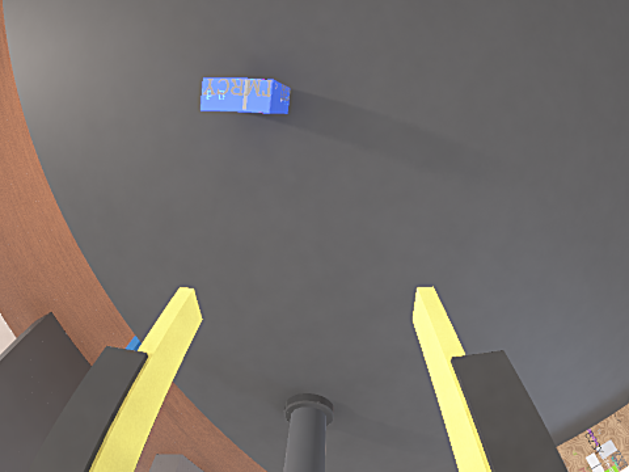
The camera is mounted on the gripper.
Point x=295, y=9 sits thirty centimetres from the camera.
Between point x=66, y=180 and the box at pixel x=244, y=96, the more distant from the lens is point x=66, y=180.
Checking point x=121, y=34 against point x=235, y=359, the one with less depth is point x=121, y=34.
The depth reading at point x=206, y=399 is fifty-four centimetres.
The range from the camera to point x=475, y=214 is thirty-seven centimetres.
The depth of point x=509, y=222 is thirty-seven centimetres.
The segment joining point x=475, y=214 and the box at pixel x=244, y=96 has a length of thirty-one centimetres.
